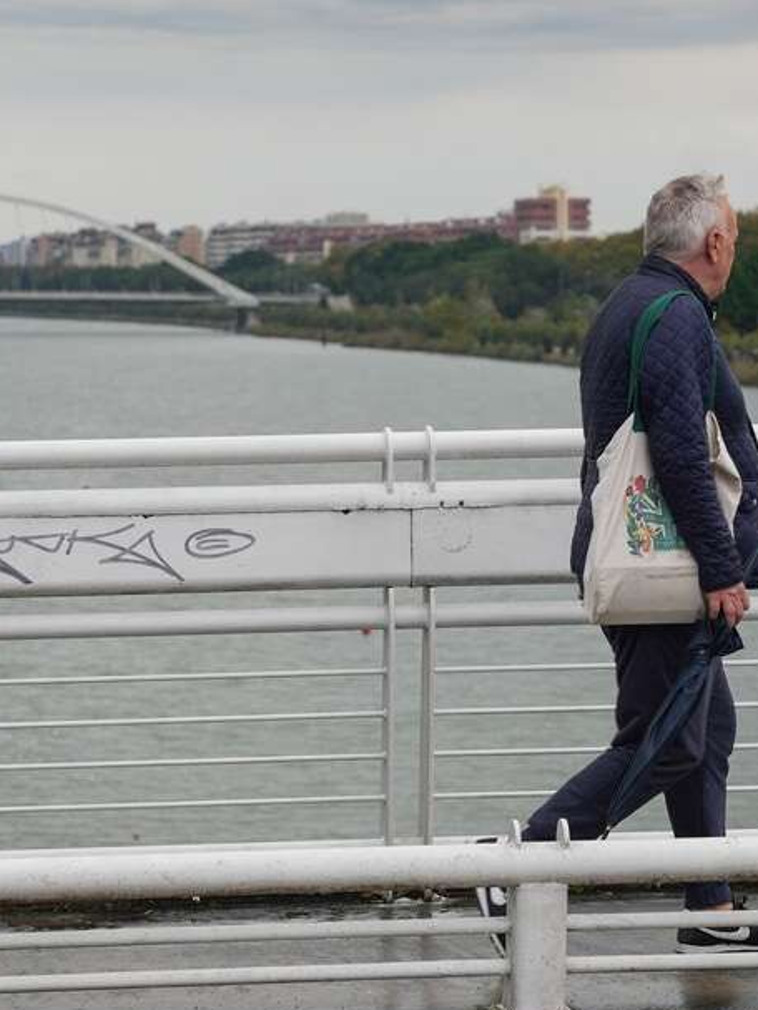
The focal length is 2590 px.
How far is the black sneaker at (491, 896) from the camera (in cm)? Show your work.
Opposite edges: (485, 837), (498, 955)
Real span across the line of sight ≈ 28.3 cm
Span in pixels = √((498 - 485)² + (955 - 837)²) = 119 px
Distance from the camera = focal length × real span / span in pixels = 2590 × 28.3 / 119 = 615.9 cm
